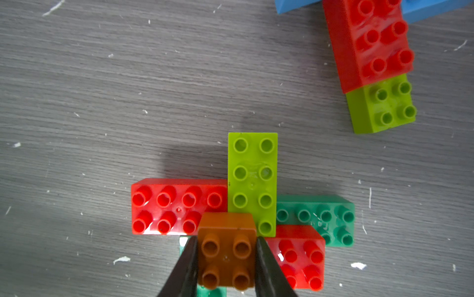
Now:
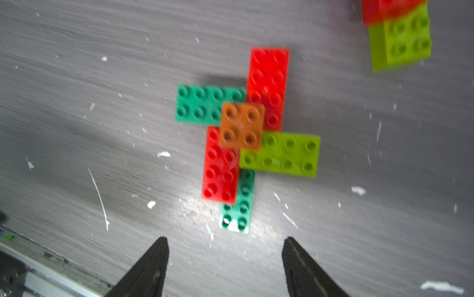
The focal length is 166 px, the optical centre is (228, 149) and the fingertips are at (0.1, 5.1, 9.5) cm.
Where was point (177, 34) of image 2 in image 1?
[117, 106]
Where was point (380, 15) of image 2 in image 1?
[361, 85]
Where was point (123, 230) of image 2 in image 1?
out of view
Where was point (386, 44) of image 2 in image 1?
[369, 112]
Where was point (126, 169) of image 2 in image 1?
[72, 287]
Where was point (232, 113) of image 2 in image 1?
[212, 247]
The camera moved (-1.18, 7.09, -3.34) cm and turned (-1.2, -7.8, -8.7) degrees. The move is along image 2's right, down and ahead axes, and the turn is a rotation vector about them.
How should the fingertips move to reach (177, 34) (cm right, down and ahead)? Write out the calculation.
In image 1: (117, 106)
Lens distortion: small, but non-square pixels can throw off triangulation
Estimated depth ≈ 18.9 cm
Right of the camera ≈ -5.8 cm
Down from the camera ≈ -12.2 cm
Offset = (right, down, depth) - fingertips = (-5.8, -12.2, 18.9) - (0.1, 5.1, 9.5) = (-5.9, -17.3, 9.4) cm
Between the fingers? no
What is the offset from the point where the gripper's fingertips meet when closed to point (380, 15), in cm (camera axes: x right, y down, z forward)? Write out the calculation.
In image 1: (361, 85)
Lens distortion: small
With the camera's turn undone = (361, 85) rotated by (1.2, 7.8, 8.7) degrees = (414, 98)
Disparity in y = 98 - 15 = 83 px
Pixels from centre = 98 - 149 = -51 px
Depth = (focal length · move down - pixels from centre · move ahead) / disparity = (166 · 7.09 - (-51) · (-3.34)) / 83 = (1176.94 - 170.34) / 83 = 1006.6 / 83 = 12.1 cm
Right of the camera ≈ 11.1 cm
Down from the camera ≈ -9.1 cm
Offset = (right, down, depth) - fingertips = (11.1, -9.1, 12.1) - (0.1, 5.1, 9.5) = (11.0, -14.2, 2.6) cm
Between the fingers? no
